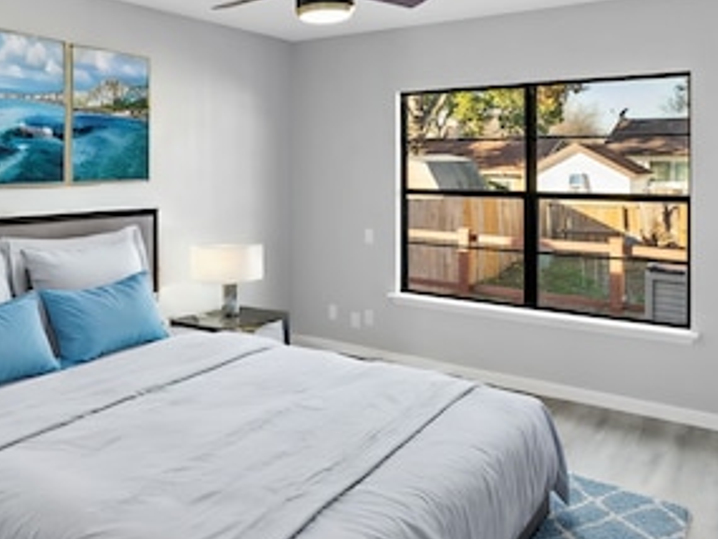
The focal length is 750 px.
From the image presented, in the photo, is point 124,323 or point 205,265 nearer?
point 124,323

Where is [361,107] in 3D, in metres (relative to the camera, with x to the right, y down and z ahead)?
(0.00, -1.23, 5.66)

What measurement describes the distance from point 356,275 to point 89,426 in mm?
3436

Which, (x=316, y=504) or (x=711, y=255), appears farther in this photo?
(x=711, y=255)

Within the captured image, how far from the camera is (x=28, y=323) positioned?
3105 millimetres

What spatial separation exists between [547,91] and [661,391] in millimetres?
1939

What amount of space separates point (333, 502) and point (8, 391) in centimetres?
141

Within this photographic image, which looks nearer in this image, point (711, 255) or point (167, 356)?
point (167, 356)

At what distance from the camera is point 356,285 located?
5.88 meters

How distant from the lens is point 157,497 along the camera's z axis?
2168mm

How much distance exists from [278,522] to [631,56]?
3.73 m

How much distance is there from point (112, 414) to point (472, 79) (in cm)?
349

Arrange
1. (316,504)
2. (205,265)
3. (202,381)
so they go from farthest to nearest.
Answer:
(205,265), (202,381), (316,504)

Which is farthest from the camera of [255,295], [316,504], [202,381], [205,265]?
[255,295]

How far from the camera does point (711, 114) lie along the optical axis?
459 cm

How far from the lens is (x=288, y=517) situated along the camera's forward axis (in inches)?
84.2

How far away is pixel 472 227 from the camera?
562 cm

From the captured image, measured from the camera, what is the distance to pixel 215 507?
84.7 inches

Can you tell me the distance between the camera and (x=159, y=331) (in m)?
3.81

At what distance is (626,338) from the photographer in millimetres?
4985

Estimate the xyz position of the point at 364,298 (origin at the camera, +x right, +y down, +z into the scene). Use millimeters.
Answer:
(3, 196, 5859)

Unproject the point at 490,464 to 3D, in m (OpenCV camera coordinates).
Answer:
(0.41, 0.63, 2.74)

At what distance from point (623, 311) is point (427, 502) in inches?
127
